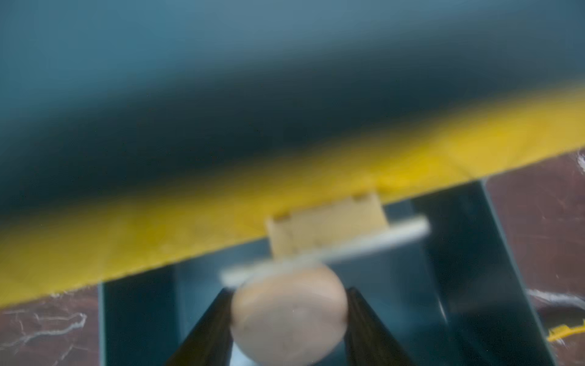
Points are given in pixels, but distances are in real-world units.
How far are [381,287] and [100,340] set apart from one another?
15.4 cm

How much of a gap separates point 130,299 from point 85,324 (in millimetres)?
186

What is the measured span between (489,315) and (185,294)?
0.181 m

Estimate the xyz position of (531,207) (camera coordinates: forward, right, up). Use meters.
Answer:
(0.236, 0.281, -0.030)

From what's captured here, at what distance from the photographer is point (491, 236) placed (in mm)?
99

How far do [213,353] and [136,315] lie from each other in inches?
2.54

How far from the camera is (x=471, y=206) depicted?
0.349ft

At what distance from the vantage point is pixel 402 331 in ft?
0.453

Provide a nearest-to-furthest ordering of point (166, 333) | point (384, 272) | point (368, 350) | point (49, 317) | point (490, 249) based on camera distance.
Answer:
1. point (368, 350)
2. point (490, 249)
3. point (166, 333)
4. point (384, 272)
5. point (49, 317)

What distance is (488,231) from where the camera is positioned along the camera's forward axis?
0.100m

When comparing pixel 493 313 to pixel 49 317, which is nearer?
pixel 493 313

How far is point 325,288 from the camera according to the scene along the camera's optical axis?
75mm

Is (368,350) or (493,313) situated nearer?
(368,350)

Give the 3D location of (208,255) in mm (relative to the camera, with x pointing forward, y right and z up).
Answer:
(146, -56, -50)

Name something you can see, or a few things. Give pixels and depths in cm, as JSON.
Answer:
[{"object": "pulled-out teal drawer", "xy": [395, 285], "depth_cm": 14.4}, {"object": "smooth peach-pink oval earphone case", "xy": [288, 313], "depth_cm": 7.4}]

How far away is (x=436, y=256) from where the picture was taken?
139mm

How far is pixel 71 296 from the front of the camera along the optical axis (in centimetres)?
21.5

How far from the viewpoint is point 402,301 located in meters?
0.142
